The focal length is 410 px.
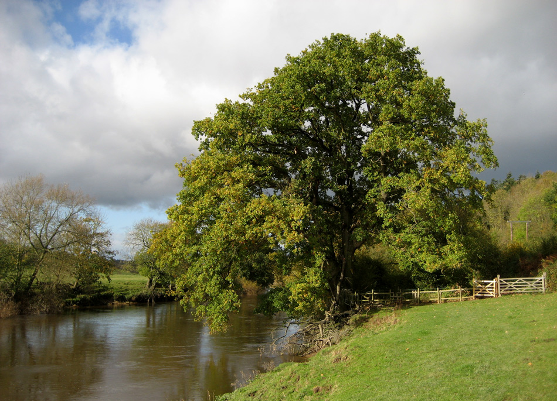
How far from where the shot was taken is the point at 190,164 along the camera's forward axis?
2273 cm

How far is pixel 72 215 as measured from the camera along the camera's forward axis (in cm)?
4566

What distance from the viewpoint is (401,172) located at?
2267 centimetres

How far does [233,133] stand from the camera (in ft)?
77.0

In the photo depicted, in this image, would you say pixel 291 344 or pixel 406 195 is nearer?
pixel 406 195

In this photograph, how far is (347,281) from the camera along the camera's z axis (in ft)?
86.1

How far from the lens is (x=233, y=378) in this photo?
20.0m

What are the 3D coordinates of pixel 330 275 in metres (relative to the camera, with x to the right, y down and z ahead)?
(2.94, 4.25, 23.08)

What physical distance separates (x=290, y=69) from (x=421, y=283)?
19.2 meters

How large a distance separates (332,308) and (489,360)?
12637 mm

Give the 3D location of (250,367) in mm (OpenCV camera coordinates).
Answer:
(-1524, 8986, 21812)

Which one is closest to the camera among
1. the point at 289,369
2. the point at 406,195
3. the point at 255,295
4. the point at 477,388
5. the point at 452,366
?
the point at 477,388

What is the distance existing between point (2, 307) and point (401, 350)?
127 feet

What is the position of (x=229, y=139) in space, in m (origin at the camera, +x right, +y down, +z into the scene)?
(-2.83, -3.52, 23.53)

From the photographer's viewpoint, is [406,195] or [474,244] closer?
[406,195]

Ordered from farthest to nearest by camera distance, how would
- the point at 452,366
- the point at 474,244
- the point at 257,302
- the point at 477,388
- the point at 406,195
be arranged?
the point at 257,302, the point at 474,244, the point at 406,195, the point at 452,366, the point at 477,388

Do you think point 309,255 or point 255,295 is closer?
point 309,255

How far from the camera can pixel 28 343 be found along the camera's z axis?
2742cm

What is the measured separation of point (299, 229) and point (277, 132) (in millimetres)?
6793

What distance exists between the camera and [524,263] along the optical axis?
3369cm

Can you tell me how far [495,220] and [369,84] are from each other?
51.8 m

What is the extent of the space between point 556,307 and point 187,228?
692 inches

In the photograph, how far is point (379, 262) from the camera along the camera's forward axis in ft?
111
